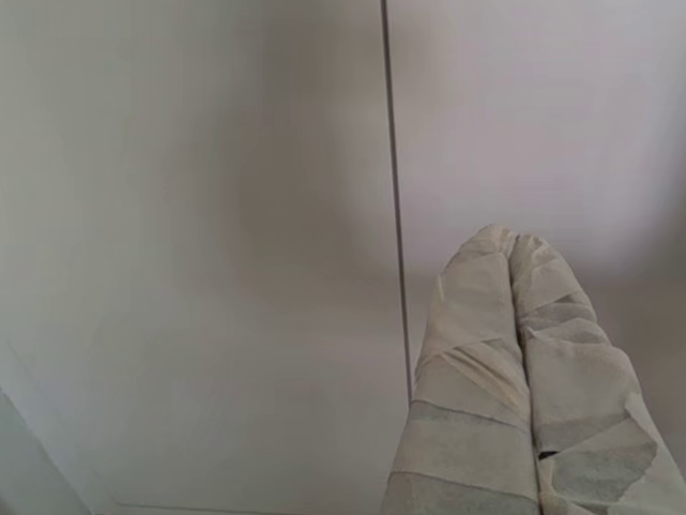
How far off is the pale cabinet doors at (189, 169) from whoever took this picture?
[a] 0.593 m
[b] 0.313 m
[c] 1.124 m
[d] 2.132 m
[a] 0.593 m
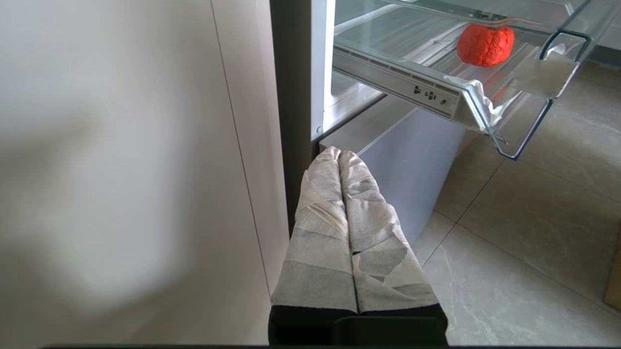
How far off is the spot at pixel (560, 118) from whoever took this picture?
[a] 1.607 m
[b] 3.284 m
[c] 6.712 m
[a] 1.607 m
